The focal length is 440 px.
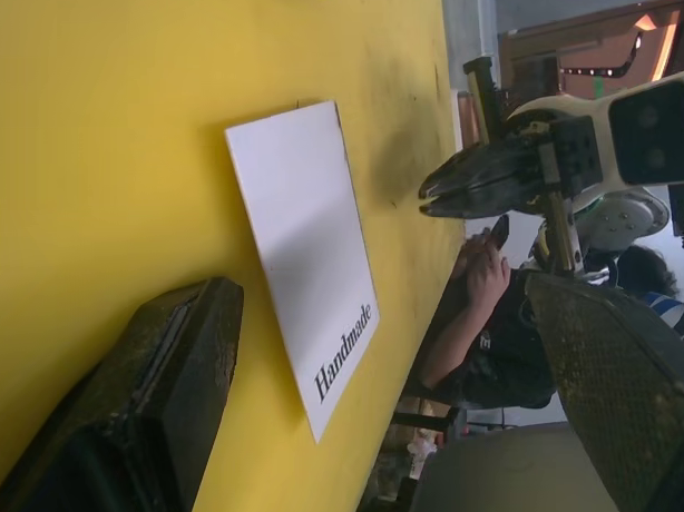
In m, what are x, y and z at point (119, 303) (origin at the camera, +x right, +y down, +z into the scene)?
(-0.037, 0.008, 0.073)

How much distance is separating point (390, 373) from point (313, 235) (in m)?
0.10

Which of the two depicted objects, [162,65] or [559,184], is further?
[559,184]

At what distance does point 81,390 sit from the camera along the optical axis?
0.06 m

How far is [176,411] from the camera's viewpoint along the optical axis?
63 millimetres

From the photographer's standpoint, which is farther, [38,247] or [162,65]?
[162,65]

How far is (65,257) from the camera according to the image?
6.6cm

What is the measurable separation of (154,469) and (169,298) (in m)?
0.03

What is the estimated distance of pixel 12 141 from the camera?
6.1cm

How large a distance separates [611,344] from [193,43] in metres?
0.10

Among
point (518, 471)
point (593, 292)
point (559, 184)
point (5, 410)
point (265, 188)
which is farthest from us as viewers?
point (518, 471)

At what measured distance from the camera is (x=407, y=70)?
27.3 cm

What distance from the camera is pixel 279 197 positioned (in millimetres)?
108

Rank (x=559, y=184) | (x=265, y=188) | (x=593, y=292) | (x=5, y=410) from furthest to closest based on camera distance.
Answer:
(x=559, y=184) → (x=265, y=188) → (x=593, y=292) → (x=5, y=410)

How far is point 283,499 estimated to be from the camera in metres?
0.11

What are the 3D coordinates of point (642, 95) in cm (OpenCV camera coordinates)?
(12.7, -6.8, 18.2)

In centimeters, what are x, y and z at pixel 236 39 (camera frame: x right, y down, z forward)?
(-2.6, -5.4, 10.7)

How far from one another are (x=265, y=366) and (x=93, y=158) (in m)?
0.06

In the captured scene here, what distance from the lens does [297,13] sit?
0.14 m

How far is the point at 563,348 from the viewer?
0.09m

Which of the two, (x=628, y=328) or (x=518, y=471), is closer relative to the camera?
(x=628, y=328)

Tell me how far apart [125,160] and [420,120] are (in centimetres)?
25.5
